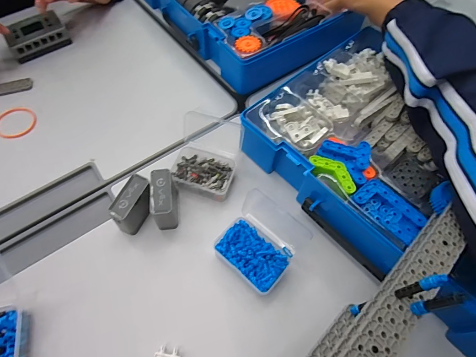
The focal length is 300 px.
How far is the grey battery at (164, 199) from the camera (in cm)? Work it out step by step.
Opposite edges: (163, 169), (165, 230)
True size ≈ 7.1 cm
Apparent size = √((165 − 163)² + (230 − 169)²) = 61 px
Depth = focal length × true size / apparent size = 300 × 7.1 / 61 = 34.9 cm
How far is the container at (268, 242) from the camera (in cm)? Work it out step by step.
Opposite edges: (284, 210), (236, 272)
True size ≈ 8.6 cm
Apparent size = √((284 − 236)² + (272 − 210)²) = 78 px
Depth = focal length × true size / apparent size = 300 × 8.6 / 78 = 33.1 cm
